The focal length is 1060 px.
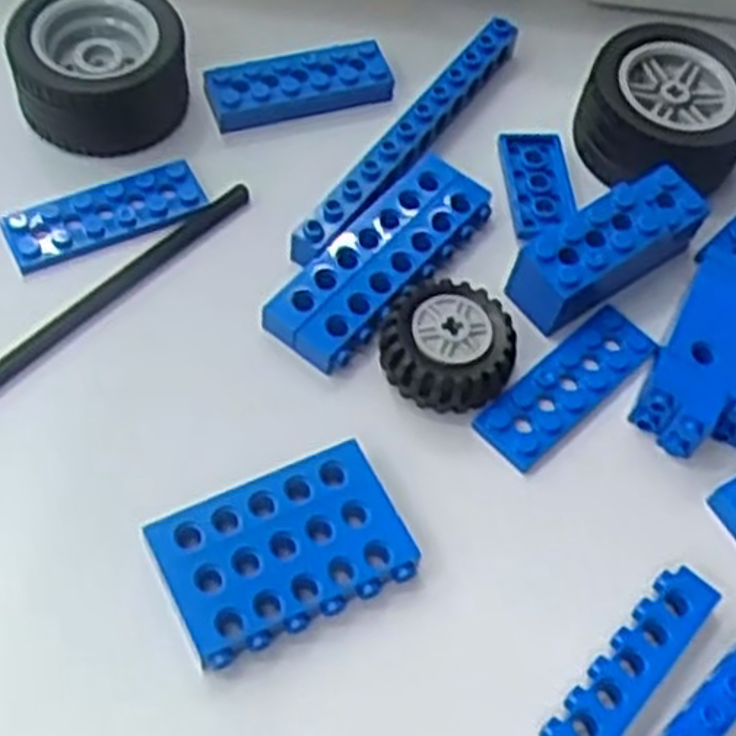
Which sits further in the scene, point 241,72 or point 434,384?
point 241,72

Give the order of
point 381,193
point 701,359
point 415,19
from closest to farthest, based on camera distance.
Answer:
1. point 701,359
2. point 381,193
3. point 415,19

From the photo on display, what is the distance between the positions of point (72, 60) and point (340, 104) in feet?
0.229

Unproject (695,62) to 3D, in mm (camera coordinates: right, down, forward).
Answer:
(85, -79, 278)

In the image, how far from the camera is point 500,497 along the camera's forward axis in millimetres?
228

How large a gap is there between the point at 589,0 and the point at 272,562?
0.651ft

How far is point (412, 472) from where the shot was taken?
22.8cm

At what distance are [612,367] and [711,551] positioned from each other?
4.6cm

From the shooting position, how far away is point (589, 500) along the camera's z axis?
23.1 cm

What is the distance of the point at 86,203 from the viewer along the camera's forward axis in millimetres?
256

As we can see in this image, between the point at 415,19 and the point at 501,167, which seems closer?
the point at 501,167

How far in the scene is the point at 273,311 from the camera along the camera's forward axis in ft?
0.786

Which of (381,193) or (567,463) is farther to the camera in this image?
(381,193)

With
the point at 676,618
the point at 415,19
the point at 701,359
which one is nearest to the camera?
the point at 676,618

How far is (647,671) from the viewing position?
20.4 centimetres

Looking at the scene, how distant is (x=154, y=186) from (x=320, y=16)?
79mm

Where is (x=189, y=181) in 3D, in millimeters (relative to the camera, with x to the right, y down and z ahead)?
(-44, -46, 262)

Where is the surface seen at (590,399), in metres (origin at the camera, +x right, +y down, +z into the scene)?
(0.050, 0.007, 0.241)

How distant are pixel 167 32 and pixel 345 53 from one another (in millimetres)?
49

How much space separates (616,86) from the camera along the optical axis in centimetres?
27.3

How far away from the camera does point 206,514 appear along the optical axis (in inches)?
8.35

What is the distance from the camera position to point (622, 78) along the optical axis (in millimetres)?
273

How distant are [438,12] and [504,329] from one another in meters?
0.123
